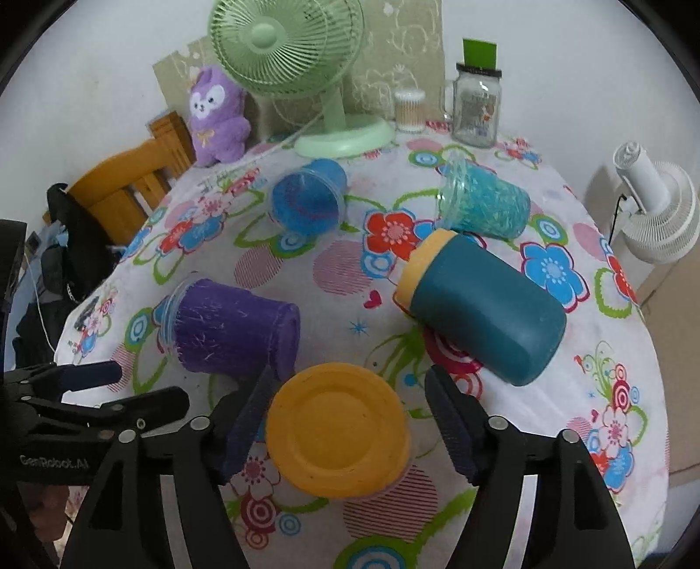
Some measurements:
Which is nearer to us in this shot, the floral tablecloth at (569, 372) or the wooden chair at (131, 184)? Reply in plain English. The floral tablecloth sits closer.
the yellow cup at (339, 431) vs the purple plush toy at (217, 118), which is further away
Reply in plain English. The purple plush toy, it's more distant.
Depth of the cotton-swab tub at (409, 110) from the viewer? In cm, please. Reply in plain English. Maybe 36.6 cm.
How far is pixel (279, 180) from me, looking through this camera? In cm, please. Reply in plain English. 21.9 cm or so.
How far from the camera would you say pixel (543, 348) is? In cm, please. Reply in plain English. It's about 12.1 cm away.
